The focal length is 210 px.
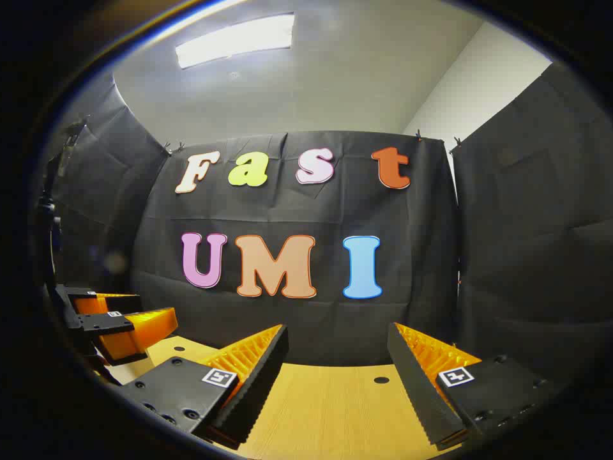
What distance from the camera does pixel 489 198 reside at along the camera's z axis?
59.7cm

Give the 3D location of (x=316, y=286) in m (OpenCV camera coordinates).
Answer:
(0.038, 0.257, 0.822)

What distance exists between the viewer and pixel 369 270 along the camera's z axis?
2.626ft

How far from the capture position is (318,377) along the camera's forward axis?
0.59 meters

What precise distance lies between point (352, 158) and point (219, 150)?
34.37 inches

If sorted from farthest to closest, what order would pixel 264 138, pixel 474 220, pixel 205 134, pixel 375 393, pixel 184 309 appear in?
pixel 205 134
pixel 264 138
pixel 184 309
pixel 474 220
pixel 375 393

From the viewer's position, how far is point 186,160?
1272mm

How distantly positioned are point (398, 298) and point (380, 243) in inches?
10.60

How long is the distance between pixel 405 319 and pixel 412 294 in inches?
4.78

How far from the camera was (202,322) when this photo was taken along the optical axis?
0.84 m

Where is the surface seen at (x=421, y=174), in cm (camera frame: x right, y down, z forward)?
(53.3, -32.0, 86.8)

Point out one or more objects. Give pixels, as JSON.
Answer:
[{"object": "table", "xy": [326, 409]}]

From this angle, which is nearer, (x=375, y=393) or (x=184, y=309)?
(x=375, y=393)

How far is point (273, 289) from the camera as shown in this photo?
2.774ft

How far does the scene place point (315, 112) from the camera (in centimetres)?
239.4

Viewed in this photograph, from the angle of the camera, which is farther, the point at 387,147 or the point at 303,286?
the point at 387,147

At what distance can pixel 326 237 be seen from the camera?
2.898ft

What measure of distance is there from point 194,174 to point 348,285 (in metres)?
1.20
